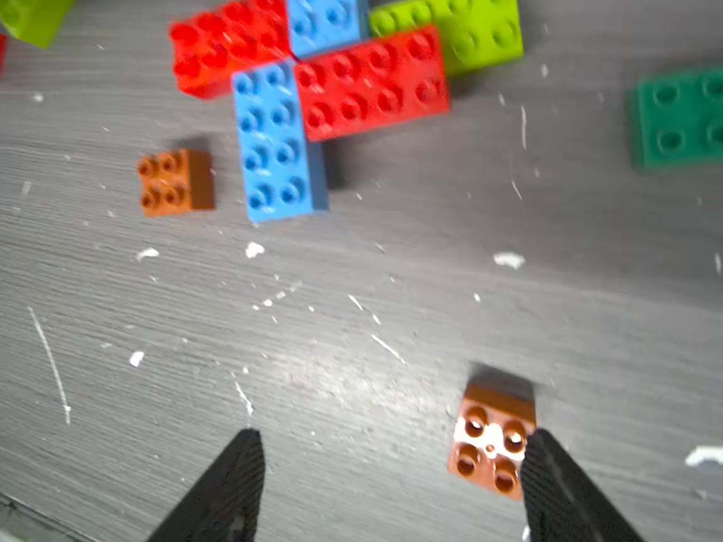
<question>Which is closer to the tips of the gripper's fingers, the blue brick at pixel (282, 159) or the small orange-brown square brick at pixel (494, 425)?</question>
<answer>the small orange-brown square brick</answer>
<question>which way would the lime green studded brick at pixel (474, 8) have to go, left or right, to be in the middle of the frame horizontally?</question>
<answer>left</answer>
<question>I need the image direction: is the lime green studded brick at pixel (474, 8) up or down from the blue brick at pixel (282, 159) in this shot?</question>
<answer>up</answer>
